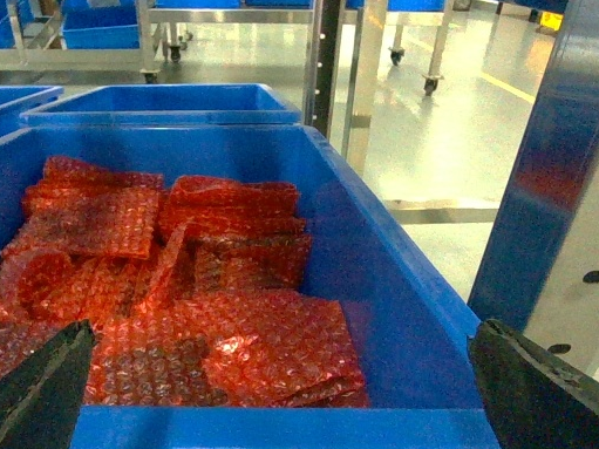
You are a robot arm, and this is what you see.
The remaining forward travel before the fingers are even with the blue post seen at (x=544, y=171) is 13.3cm.
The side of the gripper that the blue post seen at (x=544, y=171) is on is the right.
